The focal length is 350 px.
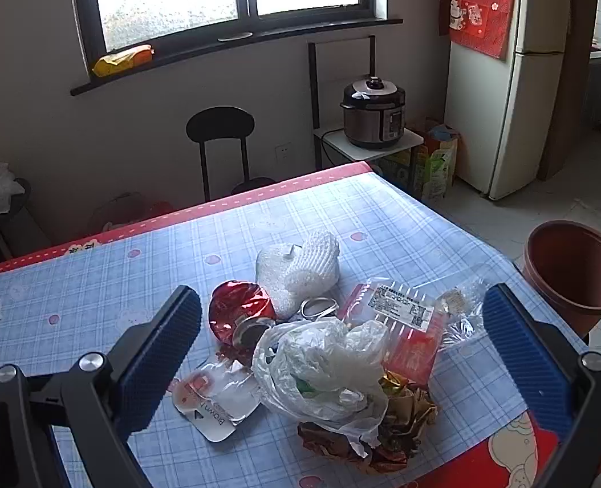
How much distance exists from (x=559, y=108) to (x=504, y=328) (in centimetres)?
217.5

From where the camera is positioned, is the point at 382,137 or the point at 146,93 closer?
the point at 146,93

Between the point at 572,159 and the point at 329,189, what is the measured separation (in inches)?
93.29

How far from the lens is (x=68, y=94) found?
3.474 ft

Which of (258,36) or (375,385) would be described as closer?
(375,385)

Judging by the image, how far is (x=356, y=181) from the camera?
0.773m

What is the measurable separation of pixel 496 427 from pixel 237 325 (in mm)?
377

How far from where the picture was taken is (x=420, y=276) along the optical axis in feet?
1.818

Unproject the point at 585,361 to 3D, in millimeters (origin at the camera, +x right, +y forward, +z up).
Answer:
(69, 63, -33)

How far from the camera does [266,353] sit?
0.397 metres

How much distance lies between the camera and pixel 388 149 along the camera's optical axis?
1.450 metres

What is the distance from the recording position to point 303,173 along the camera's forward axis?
1835 mm

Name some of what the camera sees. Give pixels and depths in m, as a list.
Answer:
- counter [126, 283]: 0.609 m

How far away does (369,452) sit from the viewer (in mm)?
314

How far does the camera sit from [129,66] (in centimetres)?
110.5

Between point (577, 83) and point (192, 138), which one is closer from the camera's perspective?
point (192, 138)

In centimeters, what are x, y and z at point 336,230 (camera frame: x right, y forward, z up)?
(6.8, 66.2, 2.5)

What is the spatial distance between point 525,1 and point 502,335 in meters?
1.648
